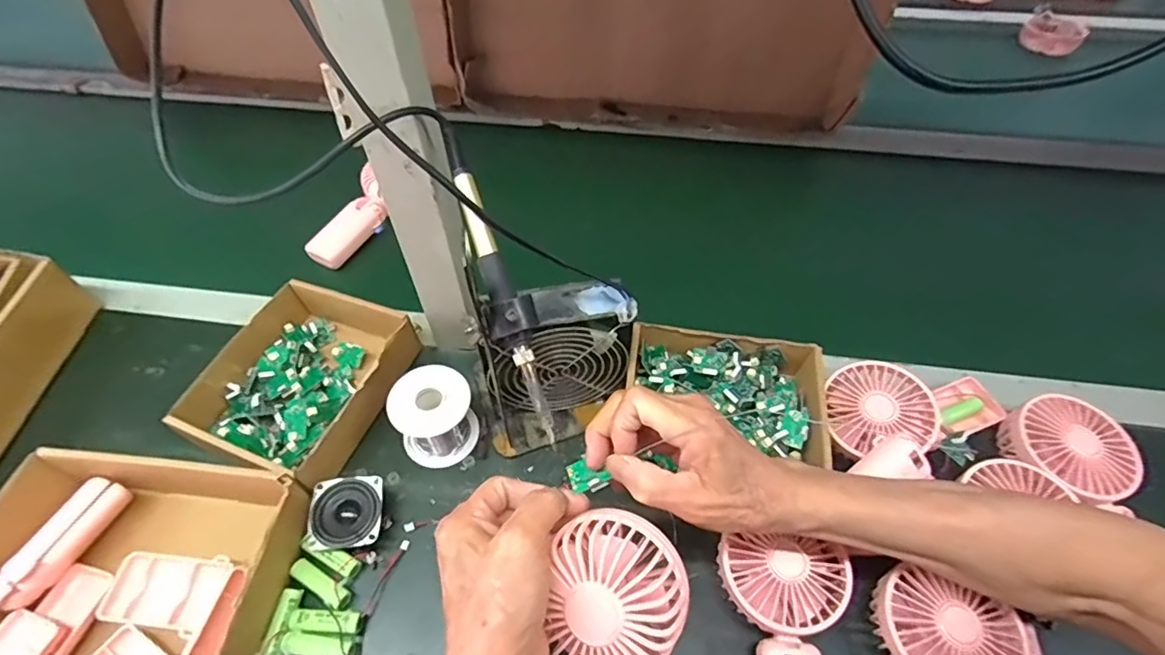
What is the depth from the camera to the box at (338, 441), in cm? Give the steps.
Edges: (350, 295), (240, 460)
Actual size across the view ≈ 18.0 cm
Apparent size = √((350 - 240)² + (460 - 295)²) = 198 px
Focal length ≈ 540 px
Distance = focal length · actual size / apparent size = 540 · 18.0 / 198 = 49.1 cm
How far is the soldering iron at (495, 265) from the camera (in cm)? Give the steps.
Edges: (439, 116), (552, 445)
Actual size across the view ≈ 22.5 cm
Apparent size = √((552 - 439)² + (445 - 116)²) = 348 px
Distance = focal length · actual size / apparent size = 540 · 22.5 / 348 = 34.9 cm
